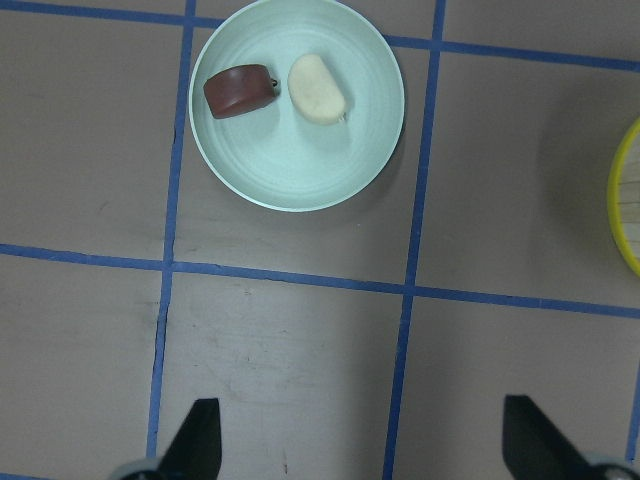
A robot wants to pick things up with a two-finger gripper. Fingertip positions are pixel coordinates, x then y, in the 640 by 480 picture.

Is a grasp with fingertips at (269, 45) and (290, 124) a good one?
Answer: No

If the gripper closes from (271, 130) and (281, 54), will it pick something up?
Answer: No

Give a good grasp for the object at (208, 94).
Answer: [[226, 138], [255, 54]]

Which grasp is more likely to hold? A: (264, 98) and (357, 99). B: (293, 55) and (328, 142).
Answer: B

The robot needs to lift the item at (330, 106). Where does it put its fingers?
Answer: [[286, 116], [343, 81]]

